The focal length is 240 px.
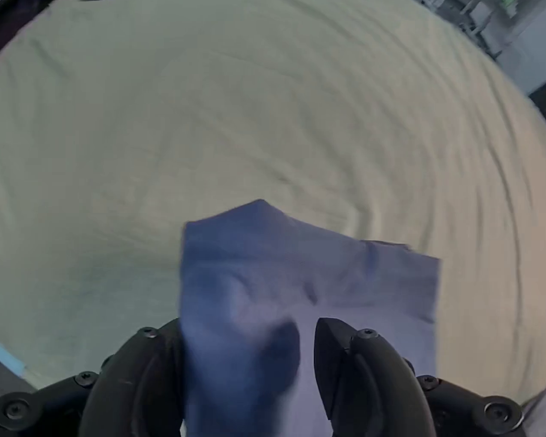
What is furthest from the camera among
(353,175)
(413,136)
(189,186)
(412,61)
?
(412,61)

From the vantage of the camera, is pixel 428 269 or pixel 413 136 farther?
pixel 413 136

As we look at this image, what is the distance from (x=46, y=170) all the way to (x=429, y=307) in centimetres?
40.8

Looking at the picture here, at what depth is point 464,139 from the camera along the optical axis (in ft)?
0.945

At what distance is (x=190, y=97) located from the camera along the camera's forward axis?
0.693ft

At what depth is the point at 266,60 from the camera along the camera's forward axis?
0.242m

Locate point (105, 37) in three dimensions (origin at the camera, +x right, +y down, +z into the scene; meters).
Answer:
(-0.222, -0.246, 0.215)

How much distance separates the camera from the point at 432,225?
0.756 feet

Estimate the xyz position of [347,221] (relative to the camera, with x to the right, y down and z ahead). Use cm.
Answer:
(6.6, 0.3, 20.9)

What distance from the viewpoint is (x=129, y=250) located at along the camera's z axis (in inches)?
6.67

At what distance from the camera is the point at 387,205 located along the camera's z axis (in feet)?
0.731

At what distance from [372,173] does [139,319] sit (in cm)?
24.4

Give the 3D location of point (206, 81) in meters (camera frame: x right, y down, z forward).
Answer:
(-0.067, -0.141, 0.219)

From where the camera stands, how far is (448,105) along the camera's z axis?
302 mm

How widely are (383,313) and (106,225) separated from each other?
253 mm

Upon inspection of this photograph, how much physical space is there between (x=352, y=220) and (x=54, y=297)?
27.1cm

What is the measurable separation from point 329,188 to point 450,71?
0.427 metres

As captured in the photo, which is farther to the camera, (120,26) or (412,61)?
(412,61)

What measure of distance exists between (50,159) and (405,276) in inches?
14.32

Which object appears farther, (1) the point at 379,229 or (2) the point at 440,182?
(2) the point at 440,182

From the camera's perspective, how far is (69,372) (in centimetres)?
12.6

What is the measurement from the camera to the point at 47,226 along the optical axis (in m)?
0.157

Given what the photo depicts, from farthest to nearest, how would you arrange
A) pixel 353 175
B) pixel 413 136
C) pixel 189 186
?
pixel 413 136 → pixel 353 175 → pixel 189 186
